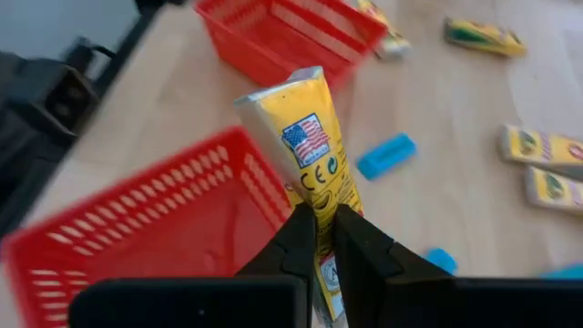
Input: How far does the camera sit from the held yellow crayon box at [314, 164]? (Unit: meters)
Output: Somewhere near 0.097 meters.
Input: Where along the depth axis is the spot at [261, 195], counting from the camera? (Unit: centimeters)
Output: The camera is 22.9 centimeters from the spot at [261, 195].
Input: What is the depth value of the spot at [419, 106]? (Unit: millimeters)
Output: Close to 318 millimeters.
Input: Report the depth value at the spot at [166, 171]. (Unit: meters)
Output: 0.196 meters, roughly.
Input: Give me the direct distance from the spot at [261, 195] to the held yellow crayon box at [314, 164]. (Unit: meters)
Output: Roughly 0.138 meters.
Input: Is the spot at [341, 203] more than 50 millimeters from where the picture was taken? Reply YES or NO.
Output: YES
